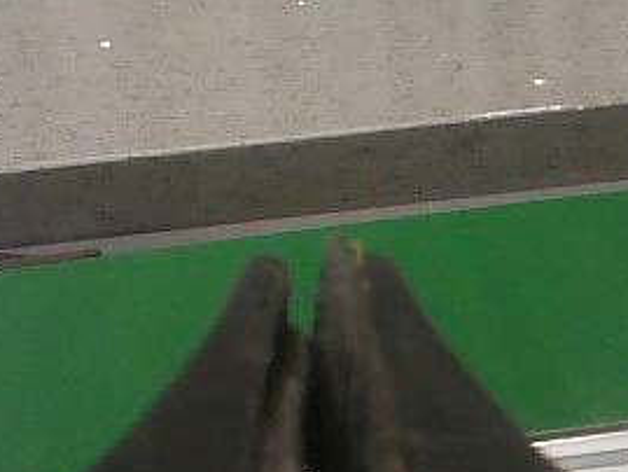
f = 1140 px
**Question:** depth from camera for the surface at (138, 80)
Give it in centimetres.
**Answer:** around 62.8 centimeters

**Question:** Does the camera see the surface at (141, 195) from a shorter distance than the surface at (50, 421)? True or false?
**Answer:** false

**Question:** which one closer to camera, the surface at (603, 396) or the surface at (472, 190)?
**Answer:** the surface at (603, 396)

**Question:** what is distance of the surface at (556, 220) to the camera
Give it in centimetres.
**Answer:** around 50.7 centimeters

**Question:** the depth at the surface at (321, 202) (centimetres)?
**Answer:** around 56.6 centimeters

